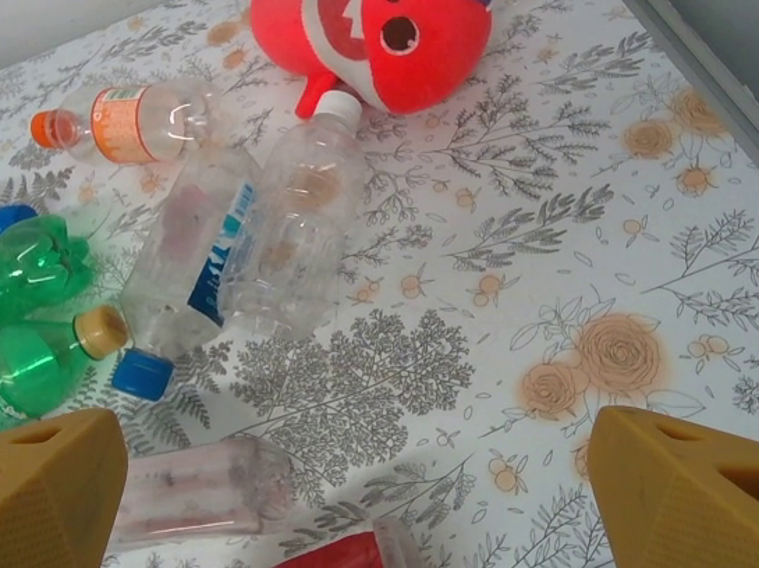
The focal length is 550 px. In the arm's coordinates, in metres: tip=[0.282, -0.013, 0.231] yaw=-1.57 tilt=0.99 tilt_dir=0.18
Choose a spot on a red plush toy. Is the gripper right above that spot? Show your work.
Red plush toy: pixel (390, 21)
Spot straight below the gripper: (466, 506)
Gap right in the picture ≈ -0.012 m
Gap up in the picture ≈ 0.261 m
Picture right, in the arm's axes = (cos(yaw), sin(yaw)) = (cos(-1.57), sin(-1.57)) = (0.001, -1.000)
Picture up, in the arm's axes = (-sin(yaw), cos(yaw)) = (1.000, 0.001)
Move = gap right × picture right + gap up × picture up = -0.012 × (0.001, -1.000) + 0.261 × (1.000, 0.001) = (0.261, 0.012) m
New position = tip + move = (0.282, -0.013) + (0.261, 0.012) = (0.543, -0.001) m
Length of the move = √(0.261² + 0.012²) = 0.261 m
Lined up (within 0.02 m)? 0.261 ≥ 0.02, so no
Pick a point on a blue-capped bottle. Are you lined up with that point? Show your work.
Blue-capped bottle: pixel (171, 291)
Spot straight below the gripper: (466, 506)
Gap right in the picture ≈ -0.152 m
Gap up in the picture ≈ 0.111 m
Picture right, in the arm's axes = (cos(yaw), sin(yaw)) = (cos(-1.57), sin(-1.57)) = (0.001, -1.000)
Picture up, in the arm's axes = (-sin(yaw), cos(yaw)) = (1.000, 0.001)
Move = gap right × picture right + gap up × picture up = -0.152 × (0.001, -1.000) + 0.111 × (1.000, 0.001) = (0.111, 0.152) m
New position = tip + move = (0.282, -0.013) + (0.111, 0.152) = (0.393, 0.139) m
Length of the move = √(0.111² + 0.152²) = 0.188 m
Lined up (within 0.02 m)? 0.188 ≥ 0.02, so no
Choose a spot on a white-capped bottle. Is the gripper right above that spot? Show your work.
White-capped bottle: pixel (276, 291)
Spot straight below the gripper: (466, 506)
Gap right in the picture ≈ -0.088 m
Gap up in the picture ≈ 0.105 m
Picture right, in the arm's axes = (cos(yaw), sin(yaw)) = (cos(-1.57), sin(-1.57)) = (0.001, -1.000)
Picture up, in the arm's axes = (-sin(yaw), cos(yaw)) = (1.000, 0.001)
Move = gap right × picture right + gap up × picture up = -0.088 × (0.001, -1.000) + 0.105 × (1.000, 0.001) = (0.105, 0.088) m
New position = tip + move = (0.282, -0.013) + (0.105, 0.088) = (0.387, 0.075) m
Length of the move = √(0.105² + 0.088²) = 0.137 m
Lined up (within 0.02 m)? 0.137 ≥ 0.02, so no
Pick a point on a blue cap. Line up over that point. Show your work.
Blue cap: pixel (144, 375)
Spot straight below the gripper: (466, 506)
Gap right in the picture ≈ -0.170 m
Gap up in the picture ≈ 0.067 m
Picture right, in the arm's axes = (cos(yaw), sin(yaw)) = (cos(-1.57), sin(-1.57)) = (0.001, -1.000)
Picture up, in the arm's axes = (-sin(yaw), cos(yaw)) = (1.000, 0.001)
Move = gap right × picture right + gap up × picture up = -0.170 × (0.001, -1.000) + 0.067 × (1.000, 0.001) = (0.067, 0.170) m
New position = tip + move = (0.282, -0.013) + (0.067, 0.170) = (0.349, 0.157) m
Length of the move = √(0.067² + 0.170²) = 0.183 m
Lined up before moving (within 0.02 m)? 0.183 ≥ 0.02, so no
